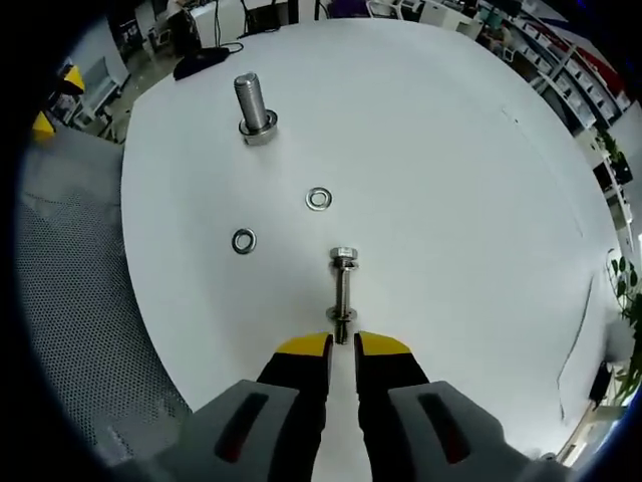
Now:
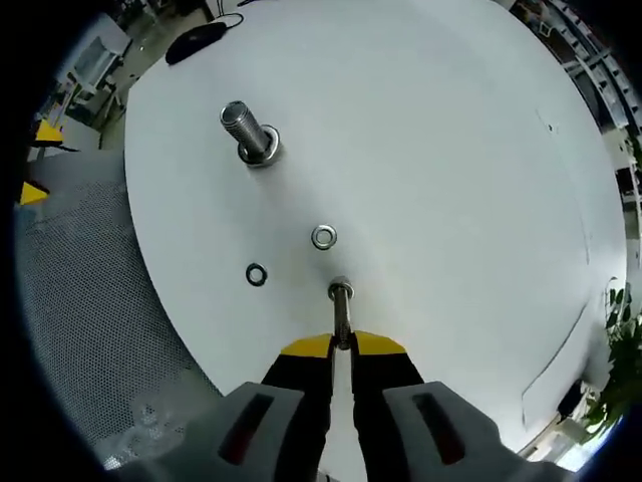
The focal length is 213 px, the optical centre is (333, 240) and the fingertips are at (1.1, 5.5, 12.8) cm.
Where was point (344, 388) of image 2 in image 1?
[344, 388]
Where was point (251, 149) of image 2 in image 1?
[251, 121]
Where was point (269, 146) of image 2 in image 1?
[268, 121]
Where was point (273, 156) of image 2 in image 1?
[270, 132]
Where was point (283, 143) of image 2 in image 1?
[278, 127]
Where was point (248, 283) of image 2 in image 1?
[234, 251]
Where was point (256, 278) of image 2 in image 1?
[242, 245]
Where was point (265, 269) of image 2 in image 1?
[253, 235]
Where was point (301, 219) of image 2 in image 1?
[294, 185]
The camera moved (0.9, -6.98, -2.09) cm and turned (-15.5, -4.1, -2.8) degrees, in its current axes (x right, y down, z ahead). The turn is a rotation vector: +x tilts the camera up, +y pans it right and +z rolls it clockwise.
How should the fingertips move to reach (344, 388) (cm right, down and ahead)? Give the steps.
Same point in image 1: (344, 388)
Lens distortion: too large to triangulate
Depth: about 16.4 cm
Right of the camera: about 1.0 cm
Down from the camera: about 13.9 cm
Offset = (right, down, depth) - fingertips = (1.0, 13.9, 16.4) - (1.1, 5.5, 12.8) = (-0.1, 8.4, 3.6) cm
Between the fingers? no
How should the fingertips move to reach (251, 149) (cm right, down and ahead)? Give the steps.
Same point in image 1: (251, 121)
Lens distortion: too large to triangulate
Depth: about 14.0 cm
Right of the camera: about -6.2 cm
Down from the camera: about -6.8 cm
Offset = (right, down, depth) - fingertips = (-6.2, -6.8, 14.0) - (1.1, 5.5, 12.8) = (-7.3, -12.3, 1.2) cm
Between the fingers? no
